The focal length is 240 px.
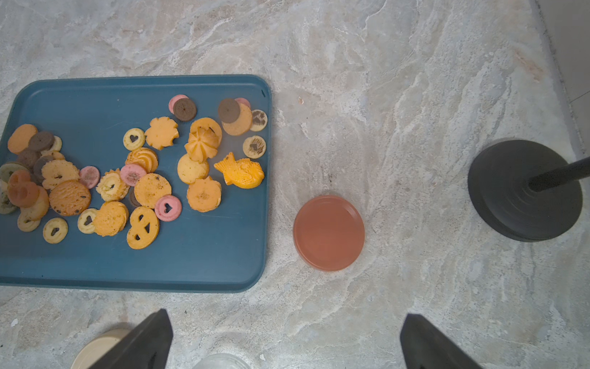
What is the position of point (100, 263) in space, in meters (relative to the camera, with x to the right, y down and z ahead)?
(-0.244, 0.092, 0.292)

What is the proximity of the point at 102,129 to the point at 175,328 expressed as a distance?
0.906ft

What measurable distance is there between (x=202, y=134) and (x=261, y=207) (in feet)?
0.384

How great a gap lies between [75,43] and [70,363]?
0.434 meters

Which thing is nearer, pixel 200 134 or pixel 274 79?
pixel 200 134

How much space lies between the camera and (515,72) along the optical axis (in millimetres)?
350

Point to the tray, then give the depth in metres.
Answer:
(192, 263), 0.291 metres

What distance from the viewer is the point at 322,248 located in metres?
0.279

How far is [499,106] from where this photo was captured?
33.8cm

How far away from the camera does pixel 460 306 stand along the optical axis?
0.278 m

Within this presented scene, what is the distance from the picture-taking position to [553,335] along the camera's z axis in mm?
270

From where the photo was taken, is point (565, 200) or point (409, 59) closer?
point (565, 200)

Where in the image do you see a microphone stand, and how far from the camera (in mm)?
(524, 190), 291 mm

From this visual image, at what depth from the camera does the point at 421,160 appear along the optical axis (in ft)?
1.052

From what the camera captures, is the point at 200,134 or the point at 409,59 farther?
the point at 409,59

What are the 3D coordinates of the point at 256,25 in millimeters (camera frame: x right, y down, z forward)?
(-62, -232, 380)

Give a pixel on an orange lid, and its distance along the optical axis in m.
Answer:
[329,233], 0.284 m

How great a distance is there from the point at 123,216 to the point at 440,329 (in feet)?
1.278

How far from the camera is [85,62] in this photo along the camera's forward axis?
37.1cm

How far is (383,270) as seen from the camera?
28.9 centimetres
